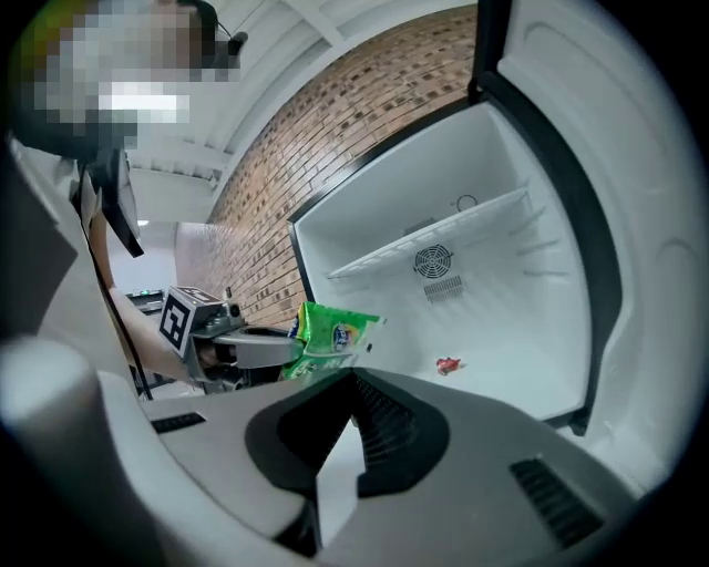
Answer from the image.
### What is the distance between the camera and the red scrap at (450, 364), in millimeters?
About 316 millimeters

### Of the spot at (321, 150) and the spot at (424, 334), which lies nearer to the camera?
The spot at (424, 334)

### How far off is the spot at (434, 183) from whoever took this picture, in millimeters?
About 274 millimeters

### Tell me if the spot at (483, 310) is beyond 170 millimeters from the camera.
Yes

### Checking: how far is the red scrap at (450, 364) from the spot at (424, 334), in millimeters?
About 94 millimeters

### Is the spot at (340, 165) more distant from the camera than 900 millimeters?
No

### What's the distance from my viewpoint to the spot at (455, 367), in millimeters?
About 313 millimeters

